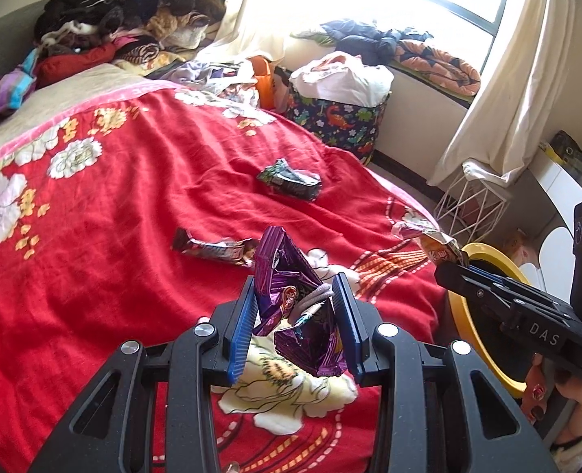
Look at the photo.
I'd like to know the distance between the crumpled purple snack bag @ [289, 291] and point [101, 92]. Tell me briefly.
My estimate is 0.88 m.
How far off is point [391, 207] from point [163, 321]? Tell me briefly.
Around 0.33 m.
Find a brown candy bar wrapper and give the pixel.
[216, 247]
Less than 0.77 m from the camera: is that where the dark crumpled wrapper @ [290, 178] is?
yes
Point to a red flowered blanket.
[130, 217]
